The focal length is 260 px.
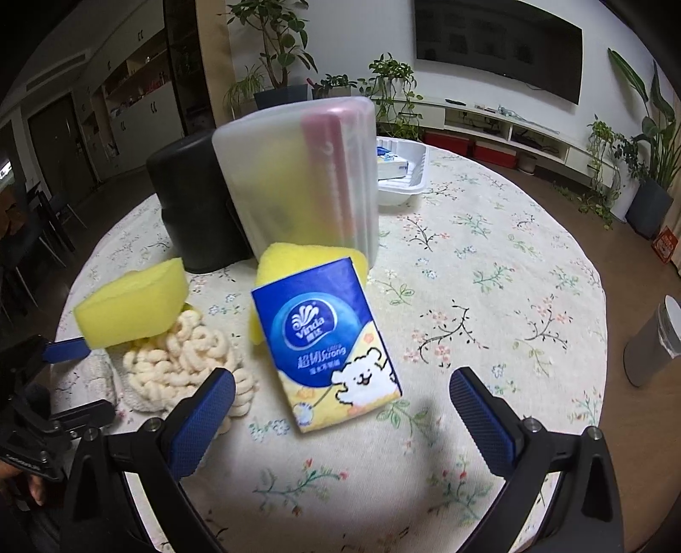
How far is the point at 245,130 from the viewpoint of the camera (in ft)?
0.400

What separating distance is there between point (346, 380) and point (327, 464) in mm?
49

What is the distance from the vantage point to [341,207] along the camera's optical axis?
149mm

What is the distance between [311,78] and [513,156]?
1.624 metres

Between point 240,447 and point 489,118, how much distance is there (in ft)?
7.253

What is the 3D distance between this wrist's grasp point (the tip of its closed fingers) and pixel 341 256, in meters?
0.062

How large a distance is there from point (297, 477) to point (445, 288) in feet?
0.517

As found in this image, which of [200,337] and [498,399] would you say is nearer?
[498,399]

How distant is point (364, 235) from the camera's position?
0.172 metres

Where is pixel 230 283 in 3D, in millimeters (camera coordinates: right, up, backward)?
(-91, 10, -200)

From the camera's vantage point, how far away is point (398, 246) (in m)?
0.218

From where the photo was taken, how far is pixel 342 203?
147mm

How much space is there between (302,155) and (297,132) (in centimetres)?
1.4

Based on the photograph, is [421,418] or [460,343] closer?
[421,418]

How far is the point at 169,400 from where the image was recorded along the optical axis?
0.102 metres

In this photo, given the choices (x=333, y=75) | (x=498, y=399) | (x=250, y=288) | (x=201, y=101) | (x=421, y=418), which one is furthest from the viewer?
(x=201, y=101)

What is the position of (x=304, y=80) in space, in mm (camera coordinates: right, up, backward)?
(-288, 1675, -1501)

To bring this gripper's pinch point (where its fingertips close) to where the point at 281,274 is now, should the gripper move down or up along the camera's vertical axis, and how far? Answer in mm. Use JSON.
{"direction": "up", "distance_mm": 49}

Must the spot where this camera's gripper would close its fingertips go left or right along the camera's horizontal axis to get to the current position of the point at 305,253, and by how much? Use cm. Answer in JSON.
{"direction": "left", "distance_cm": 2.2}

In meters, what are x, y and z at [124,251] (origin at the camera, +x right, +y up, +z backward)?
(-0.290, 0.060, -0.258)

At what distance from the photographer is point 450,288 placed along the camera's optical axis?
0.599 ft

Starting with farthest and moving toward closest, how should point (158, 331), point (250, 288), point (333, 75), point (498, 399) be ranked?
point (333, 75) > point (250, 288) > point (158, 331) > point (498, 399)

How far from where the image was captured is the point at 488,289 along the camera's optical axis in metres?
0.179

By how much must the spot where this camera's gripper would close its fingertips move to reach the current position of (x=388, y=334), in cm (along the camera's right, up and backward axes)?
(2.9, 1.2, -3.2)

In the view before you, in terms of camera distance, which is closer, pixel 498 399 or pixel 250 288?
pixel 498 399

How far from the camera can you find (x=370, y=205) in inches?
6.49

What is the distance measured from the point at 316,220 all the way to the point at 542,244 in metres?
0.239
